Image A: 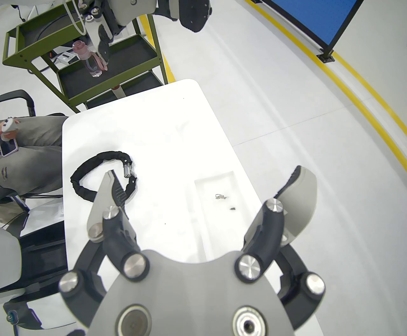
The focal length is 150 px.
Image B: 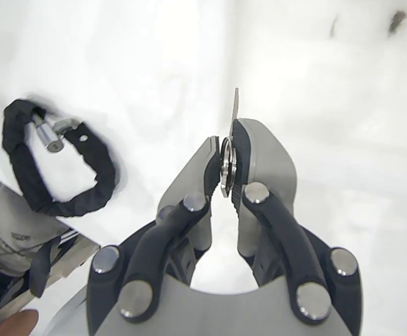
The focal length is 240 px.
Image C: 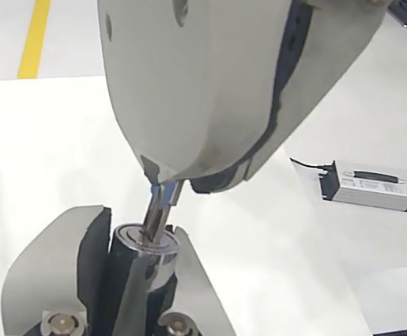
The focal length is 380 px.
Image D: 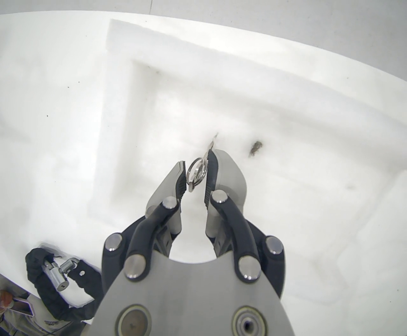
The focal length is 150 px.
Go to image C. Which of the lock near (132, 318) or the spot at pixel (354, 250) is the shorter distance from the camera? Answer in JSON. {"result": "lock near (132, 318)"}
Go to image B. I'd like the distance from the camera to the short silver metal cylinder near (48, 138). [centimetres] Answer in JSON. {"result_cm": 28.1}
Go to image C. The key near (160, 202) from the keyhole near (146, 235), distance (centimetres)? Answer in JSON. {"result_cm": 1.1}
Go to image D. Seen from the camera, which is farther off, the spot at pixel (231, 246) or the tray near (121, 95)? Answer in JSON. {"result": "tray near (121, 95)"}
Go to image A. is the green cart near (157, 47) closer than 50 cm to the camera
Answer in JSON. {"result": false}
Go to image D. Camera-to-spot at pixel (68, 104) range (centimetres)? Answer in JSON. {"result_cm": 16.5}
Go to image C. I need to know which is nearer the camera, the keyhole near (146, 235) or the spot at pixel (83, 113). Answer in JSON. {"result": "keyhole near (146, 235)"}
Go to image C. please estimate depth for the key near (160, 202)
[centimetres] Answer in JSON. {"result_cm": 10.3}
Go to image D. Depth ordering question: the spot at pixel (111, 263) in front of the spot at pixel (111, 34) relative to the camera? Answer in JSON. {"result": true}
